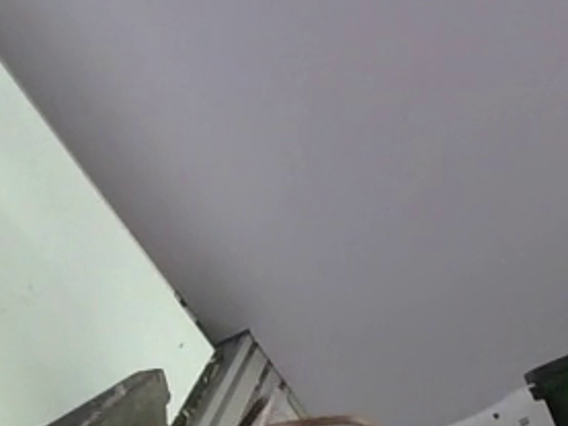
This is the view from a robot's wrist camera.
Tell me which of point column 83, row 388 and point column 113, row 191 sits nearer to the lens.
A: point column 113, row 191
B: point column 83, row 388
B: point column 83, row 388
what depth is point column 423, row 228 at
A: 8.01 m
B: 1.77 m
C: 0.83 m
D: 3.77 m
C: 0.83 m
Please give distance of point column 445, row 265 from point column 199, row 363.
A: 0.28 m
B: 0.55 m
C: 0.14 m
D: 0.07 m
A: 0.28 m
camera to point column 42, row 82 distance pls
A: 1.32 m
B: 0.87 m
B: 0.87 m
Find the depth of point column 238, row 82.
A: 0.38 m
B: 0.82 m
B: 0.82 m
